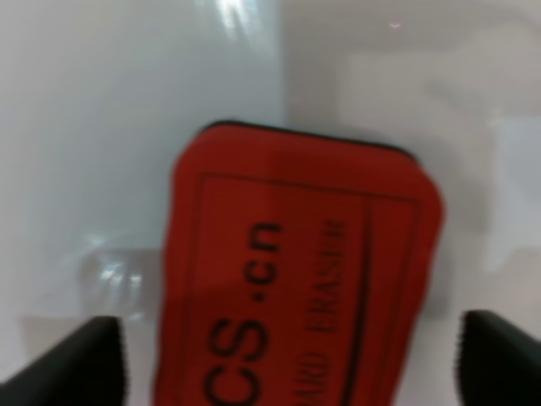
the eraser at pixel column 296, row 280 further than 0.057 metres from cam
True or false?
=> True
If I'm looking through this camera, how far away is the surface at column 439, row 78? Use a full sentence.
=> The distance from the camera to the surface at column 439, row 78 is 0.116 metres.
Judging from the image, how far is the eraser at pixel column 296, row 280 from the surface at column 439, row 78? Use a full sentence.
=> The distance of the eraser at pixel column 296, row 280 from the surface at column 439, row 78 is about 0.055 metres.
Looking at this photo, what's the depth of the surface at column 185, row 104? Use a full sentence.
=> In camera coordinates, the surface at column 185, row 104 has a depth of 0.116 metres.
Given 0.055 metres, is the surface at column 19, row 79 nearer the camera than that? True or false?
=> False
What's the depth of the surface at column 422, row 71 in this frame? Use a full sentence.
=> In this image, the depth of the surface at column 422, row 71 is roughly 0.116 metres.
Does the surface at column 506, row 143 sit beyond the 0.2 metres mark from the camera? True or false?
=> False
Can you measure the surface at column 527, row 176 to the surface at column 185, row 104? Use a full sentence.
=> The straight-line distance between the surface at column 527, row 176 and the surface at column 185, row 104 is 0.082 metres.
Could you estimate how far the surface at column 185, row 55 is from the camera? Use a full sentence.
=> The depth of the surface at column 185, row 55 is 0.112 metres.
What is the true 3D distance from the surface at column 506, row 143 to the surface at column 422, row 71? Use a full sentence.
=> The Euclidean distance from the surface at column 506, row 143 to the surface at column 422, row 71 measures 0.027 metres.
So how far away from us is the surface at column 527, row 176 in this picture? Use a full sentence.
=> Seen from the camera, the surface at column 527, row 176 lies at a depth of 0.124 metres.
